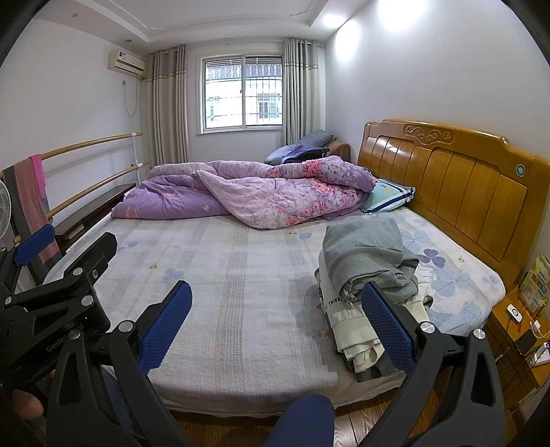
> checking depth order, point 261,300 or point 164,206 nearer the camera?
point 261,300
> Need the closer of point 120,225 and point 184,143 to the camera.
point 120,225
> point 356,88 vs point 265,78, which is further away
point 265,78
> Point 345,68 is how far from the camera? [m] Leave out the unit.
2.14
